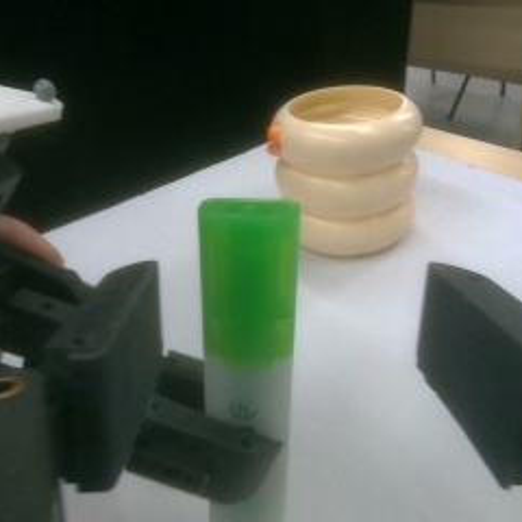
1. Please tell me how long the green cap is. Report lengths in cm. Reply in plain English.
That's around 4.3 centimetres.
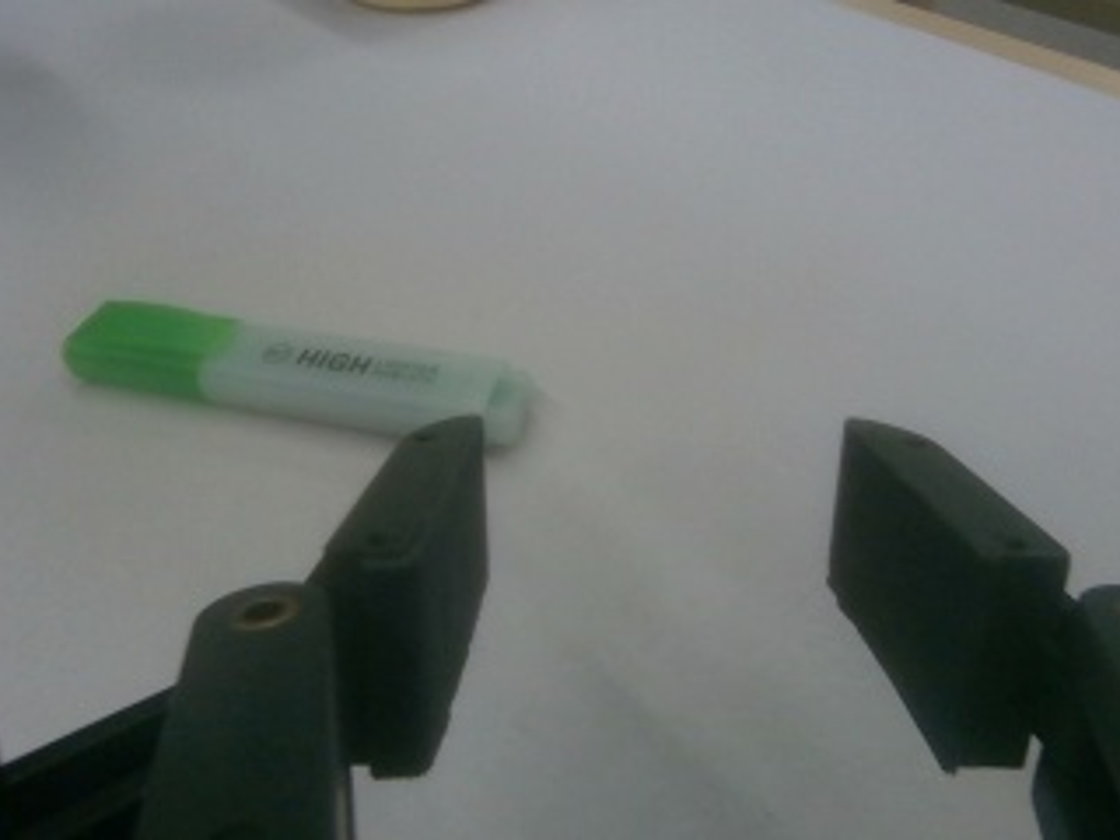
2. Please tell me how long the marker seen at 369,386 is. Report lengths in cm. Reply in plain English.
That's around 12.0 centimetres.
